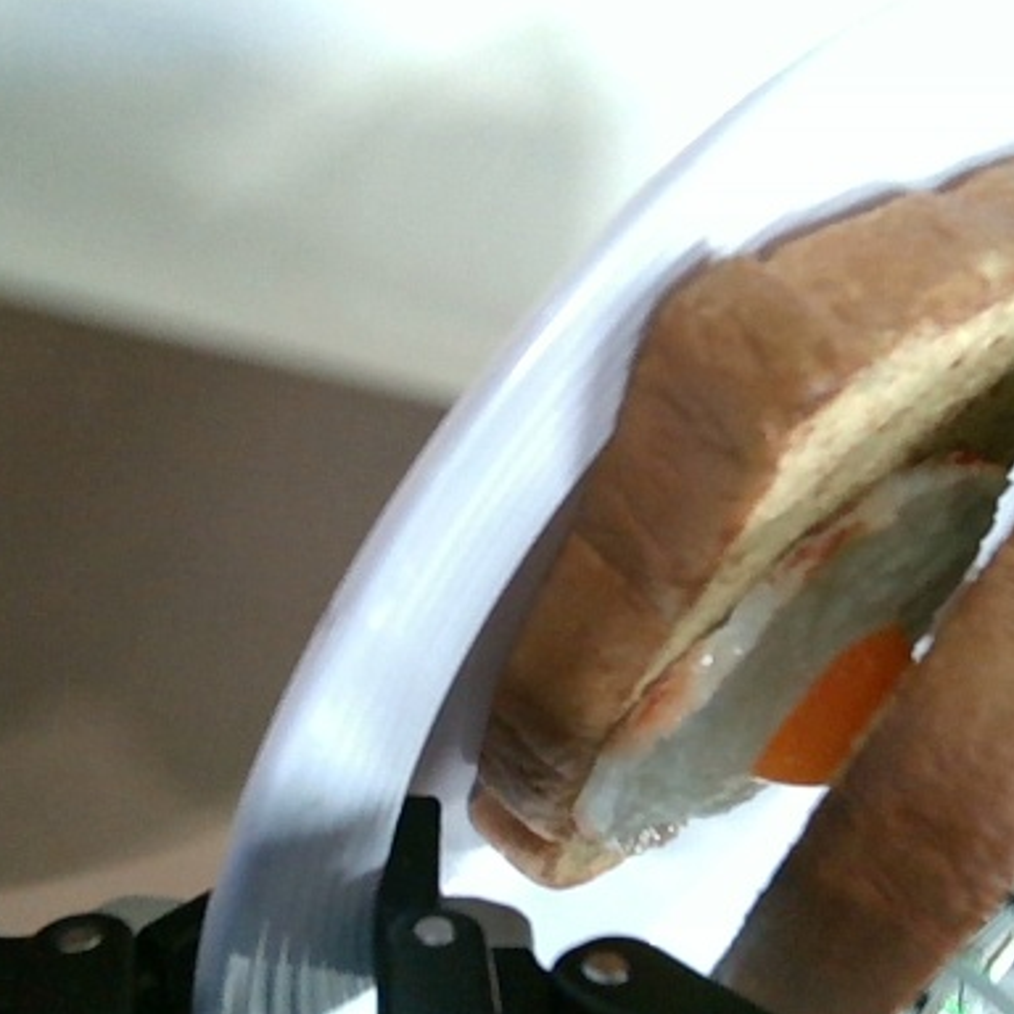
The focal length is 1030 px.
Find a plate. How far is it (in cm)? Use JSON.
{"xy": [936, 85], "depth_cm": 11.0}
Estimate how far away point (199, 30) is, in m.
0.155
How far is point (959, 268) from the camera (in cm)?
10.7
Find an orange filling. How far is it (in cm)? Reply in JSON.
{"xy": [841, 703], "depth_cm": 15.5}
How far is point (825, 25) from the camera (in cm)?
25.1
